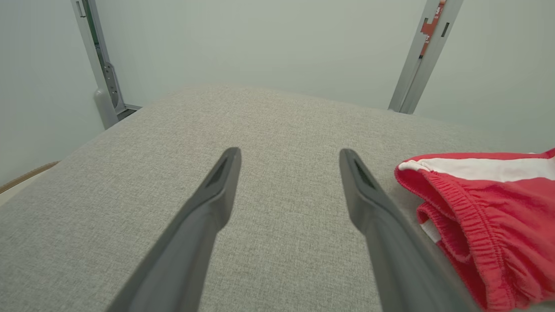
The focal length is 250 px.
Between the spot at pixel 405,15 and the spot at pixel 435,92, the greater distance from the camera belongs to the spot at pixel 435,92.
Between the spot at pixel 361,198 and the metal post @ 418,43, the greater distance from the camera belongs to the metal post @ 418,43.
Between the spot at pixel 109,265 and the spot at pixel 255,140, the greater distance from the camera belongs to the spot at pixel 255,140.
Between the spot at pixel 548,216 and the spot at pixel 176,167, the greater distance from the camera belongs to the spot at pixel 176,167.
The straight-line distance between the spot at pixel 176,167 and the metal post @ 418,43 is 67.8 cm.
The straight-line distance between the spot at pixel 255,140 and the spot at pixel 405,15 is 56.5 cm.
